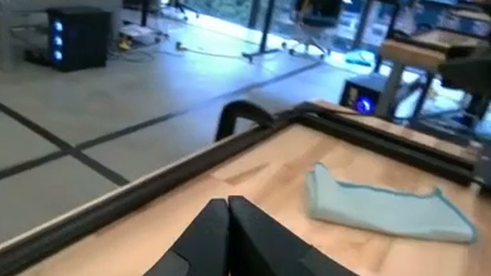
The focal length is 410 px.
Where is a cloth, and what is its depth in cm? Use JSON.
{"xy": [372, 208], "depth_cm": 52.5}
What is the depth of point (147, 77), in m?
3.382
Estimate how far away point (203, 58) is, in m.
4.094
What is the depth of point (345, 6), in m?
4.334
